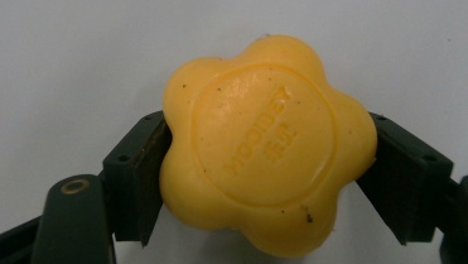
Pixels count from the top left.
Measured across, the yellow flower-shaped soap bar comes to 5 centimetres.
